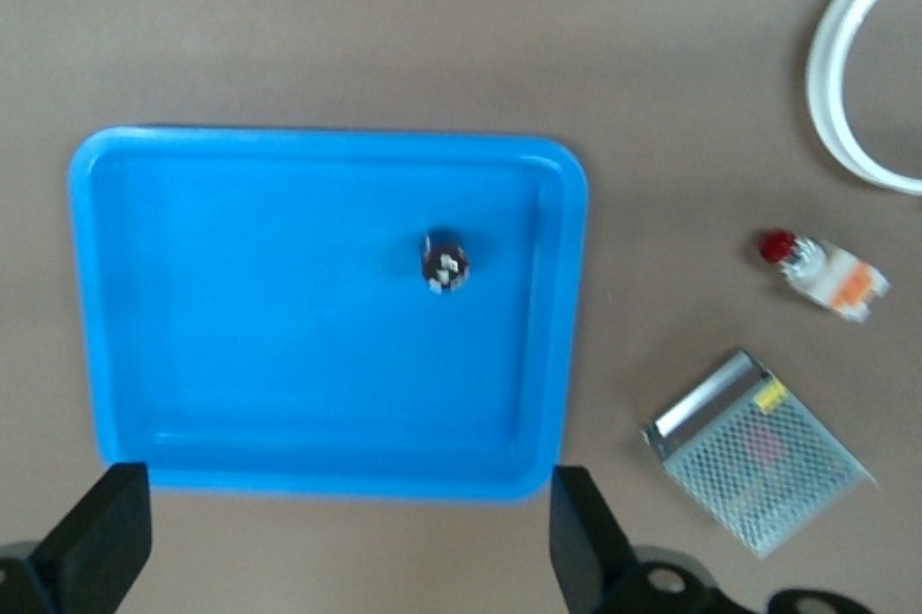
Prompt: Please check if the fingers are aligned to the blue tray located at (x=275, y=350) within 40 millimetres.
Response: no

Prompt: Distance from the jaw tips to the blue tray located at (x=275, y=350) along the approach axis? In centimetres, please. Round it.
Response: roughly 32 centimetres

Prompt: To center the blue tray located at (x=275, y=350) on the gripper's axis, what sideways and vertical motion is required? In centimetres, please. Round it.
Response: left 7 centimetres, then down 4 centimetres

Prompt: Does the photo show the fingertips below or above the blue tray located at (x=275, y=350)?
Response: below

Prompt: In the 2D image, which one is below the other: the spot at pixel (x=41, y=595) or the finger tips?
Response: the spot at pixel (x=41, y=595)

